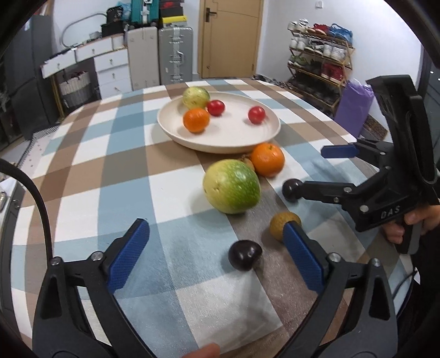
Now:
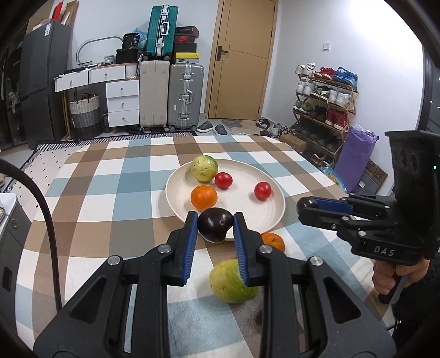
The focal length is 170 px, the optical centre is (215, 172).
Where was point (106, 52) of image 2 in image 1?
[91, 30]
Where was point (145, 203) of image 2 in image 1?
[138, 135]
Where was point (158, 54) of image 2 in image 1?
[144, 22]
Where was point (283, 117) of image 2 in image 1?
[278, 73]
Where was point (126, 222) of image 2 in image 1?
[119, 154]
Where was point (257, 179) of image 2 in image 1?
[251, 106]
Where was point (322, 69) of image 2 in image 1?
[315, 25]
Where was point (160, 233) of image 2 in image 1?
[153, 156]
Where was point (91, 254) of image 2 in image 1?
[84, 188]
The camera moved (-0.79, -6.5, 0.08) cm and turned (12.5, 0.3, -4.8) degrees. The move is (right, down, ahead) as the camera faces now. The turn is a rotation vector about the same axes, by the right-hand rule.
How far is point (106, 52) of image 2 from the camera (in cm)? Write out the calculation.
Match in image 1: (91, 30)
Lens distortion: too large to triangulate
Estimated depth ≈ 127.4 cm
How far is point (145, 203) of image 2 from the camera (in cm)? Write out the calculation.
Match in image 1: (138, 135)
Lens distortion: too large to triangulate
Estimated depth ≈ 25.9 cm
